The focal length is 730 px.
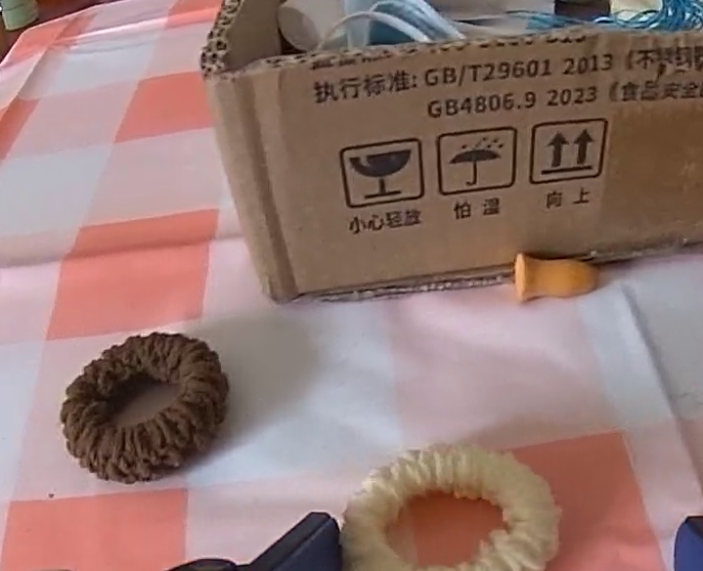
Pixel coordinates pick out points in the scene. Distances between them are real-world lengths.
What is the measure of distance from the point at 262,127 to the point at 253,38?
0.192 feet

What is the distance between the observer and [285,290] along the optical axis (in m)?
0.209

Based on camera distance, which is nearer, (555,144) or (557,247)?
(555,144)

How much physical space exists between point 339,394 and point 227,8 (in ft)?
0.365

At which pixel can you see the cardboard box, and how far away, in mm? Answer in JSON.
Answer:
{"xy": [617, 159], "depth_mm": 185}

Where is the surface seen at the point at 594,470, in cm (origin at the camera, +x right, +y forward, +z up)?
(5.8, 16.5, -4.5)

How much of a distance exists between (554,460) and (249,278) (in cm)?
11.0

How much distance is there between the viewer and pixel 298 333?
210mm

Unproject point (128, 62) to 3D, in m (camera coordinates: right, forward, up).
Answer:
(-0.120, 0.358, 0.116)

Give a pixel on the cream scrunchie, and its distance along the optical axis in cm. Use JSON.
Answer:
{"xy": [453, 531], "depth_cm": 16.0}

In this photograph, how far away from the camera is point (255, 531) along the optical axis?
0.549ft

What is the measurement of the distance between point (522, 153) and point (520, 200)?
16 mm

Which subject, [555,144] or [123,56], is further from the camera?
[123,56]

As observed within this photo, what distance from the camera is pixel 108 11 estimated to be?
419 millimetres

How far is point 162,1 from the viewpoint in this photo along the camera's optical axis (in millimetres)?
415

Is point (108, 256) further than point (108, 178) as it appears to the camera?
No

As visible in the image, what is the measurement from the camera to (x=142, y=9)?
0.411 m

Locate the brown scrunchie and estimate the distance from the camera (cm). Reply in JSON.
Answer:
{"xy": [145, 406], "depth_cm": 19.1}

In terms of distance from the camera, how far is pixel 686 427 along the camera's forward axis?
169 millimetres

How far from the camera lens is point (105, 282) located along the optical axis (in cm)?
23.6
